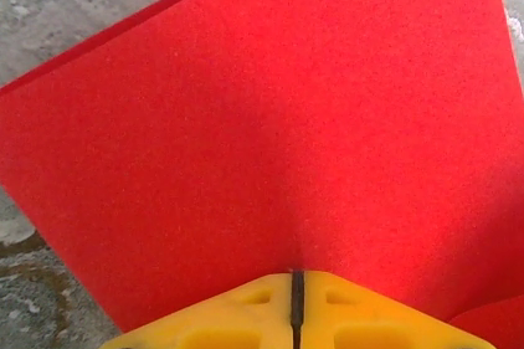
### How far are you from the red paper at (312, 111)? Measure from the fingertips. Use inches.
1.5

